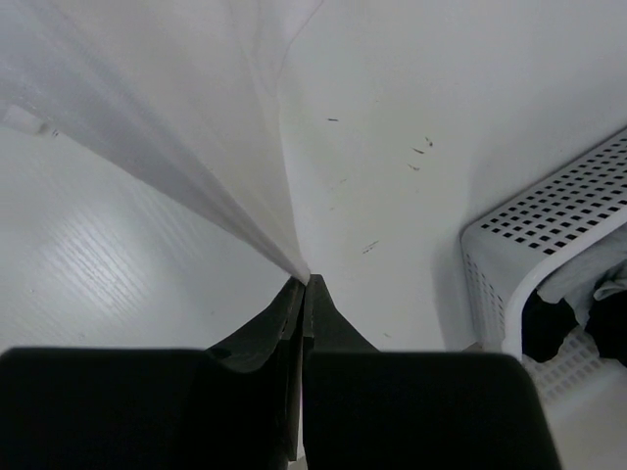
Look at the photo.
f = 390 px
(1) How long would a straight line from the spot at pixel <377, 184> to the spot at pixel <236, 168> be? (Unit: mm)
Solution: My estimate is 111 mm.
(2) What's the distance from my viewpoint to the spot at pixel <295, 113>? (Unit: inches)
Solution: The camera is 9.7 in from the spot at pixel <295, 113>.
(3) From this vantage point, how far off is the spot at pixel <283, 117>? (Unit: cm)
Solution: 24.4 cm from the camera.
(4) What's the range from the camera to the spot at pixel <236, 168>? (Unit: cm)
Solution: 25.1 cm or so.
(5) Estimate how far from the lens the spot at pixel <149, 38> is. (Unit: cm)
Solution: Approximately 19.8 cm.
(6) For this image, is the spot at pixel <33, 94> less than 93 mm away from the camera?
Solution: no
